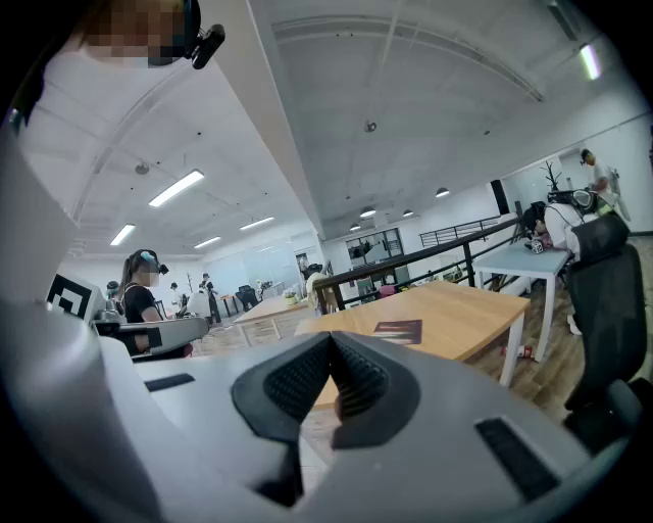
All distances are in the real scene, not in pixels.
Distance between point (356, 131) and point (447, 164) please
4.18 metres

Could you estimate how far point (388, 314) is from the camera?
0.88 metres

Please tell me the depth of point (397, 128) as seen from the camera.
2.69 metres

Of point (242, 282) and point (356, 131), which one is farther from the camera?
point (242, 282)

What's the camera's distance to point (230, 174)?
3.14 metres

